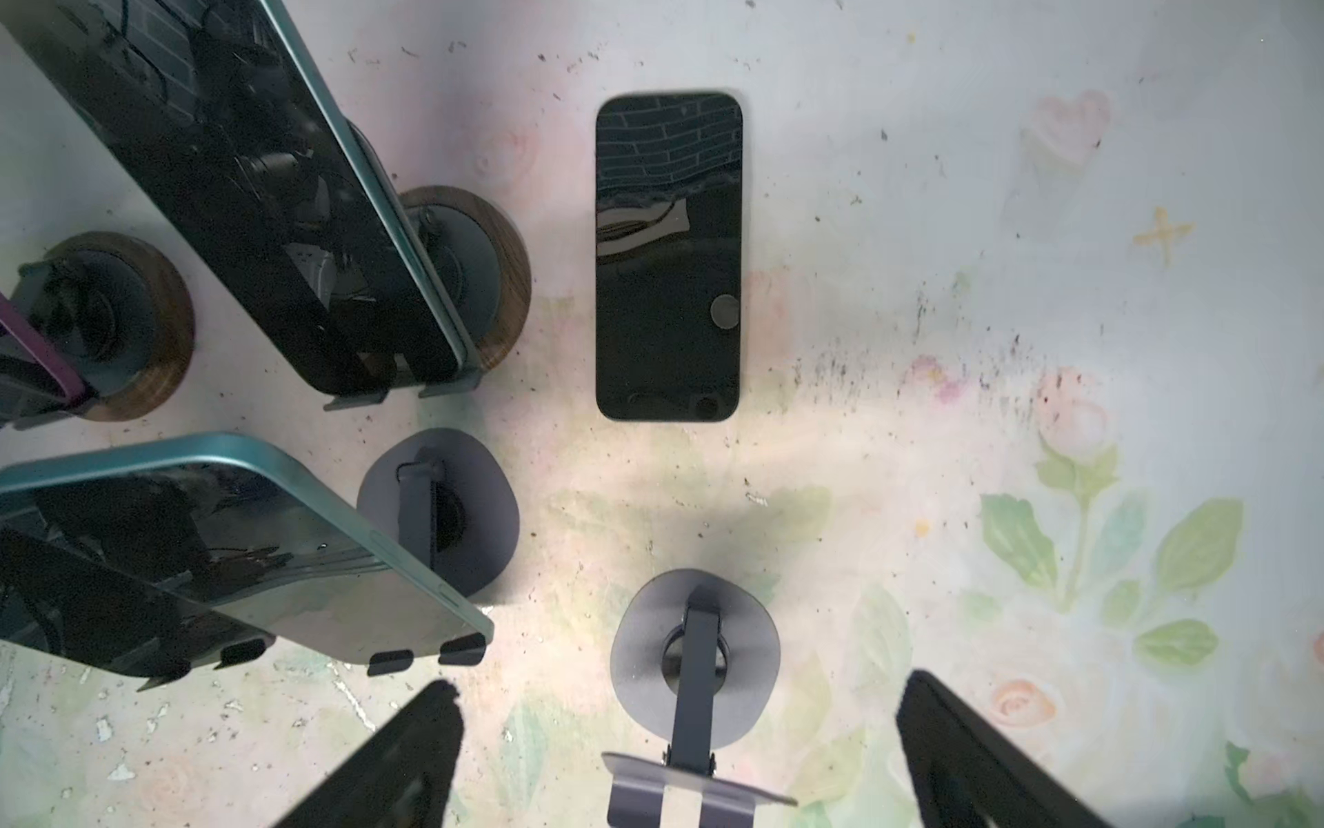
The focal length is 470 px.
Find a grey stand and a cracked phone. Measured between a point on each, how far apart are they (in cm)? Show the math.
Grey stand: at (738, 645), depth ≈ 23.7 cm
Cracked phone: at (669, 139), depth ≈ 22.8 cm
Gap across the image ≈ 23.8 cm
Depth gap = 23.7 − 22.8 = 0.9 cm
Straight-line distance = √(gap across the image² + depth gap²) = √(23.8² + 0.9²) = 23.8 cm
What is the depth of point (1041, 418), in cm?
23.0
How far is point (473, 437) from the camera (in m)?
0.24
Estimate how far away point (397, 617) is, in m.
0.19
